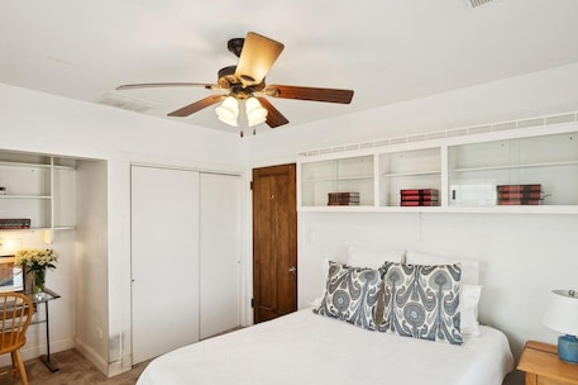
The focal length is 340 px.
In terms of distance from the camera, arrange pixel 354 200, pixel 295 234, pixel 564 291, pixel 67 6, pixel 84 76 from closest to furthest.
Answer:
pixel 67 6
pixel 564 291
pixel 84 76
pixel 354 200
pixel 295 234

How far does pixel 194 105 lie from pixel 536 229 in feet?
8.14

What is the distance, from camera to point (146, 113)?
138 inches

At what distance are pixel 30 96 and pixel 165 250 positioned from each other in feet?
5.71

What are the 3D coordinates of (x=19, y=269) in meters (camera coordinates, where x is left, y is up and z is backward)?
(2.60, -0.76, -3.42)

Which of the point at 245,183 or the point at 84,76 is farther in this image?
the point at 245,183

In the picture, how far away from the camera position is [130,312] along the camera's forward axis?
3.35m

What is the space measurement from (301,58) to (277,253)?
238cm

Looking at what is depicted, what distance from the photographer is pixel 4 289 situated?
3343 mm

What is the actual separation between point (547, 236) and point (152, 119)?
3.60 metres

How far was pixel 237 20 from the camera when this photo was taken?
1.83m

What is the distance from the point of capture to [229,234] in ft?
14.2

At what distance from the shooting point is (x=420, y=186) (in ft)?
9.32

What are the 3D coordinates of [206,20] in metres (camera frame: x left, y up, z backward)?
(0.41, 0.87, -1.84)

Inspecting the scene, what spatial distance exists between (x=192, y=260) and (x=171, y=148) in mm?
1252

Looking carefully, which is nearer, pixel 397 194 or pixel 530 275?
pixel 530 275

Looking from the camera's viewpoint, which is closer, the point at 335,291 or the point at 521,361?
the point at 521,361

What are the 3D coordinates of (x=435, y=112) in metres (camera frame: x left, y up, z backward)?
(-1.24, 0.66, -2.86)

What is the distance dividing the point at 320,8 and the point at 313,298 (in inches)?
110

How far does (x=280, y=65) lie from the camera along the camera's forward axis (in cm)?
235

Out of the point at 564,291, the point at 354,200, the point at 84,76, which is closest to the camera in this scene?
the point at 564,291

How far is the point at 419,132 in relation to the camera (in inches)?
116

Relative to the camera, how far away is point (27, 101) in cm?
290
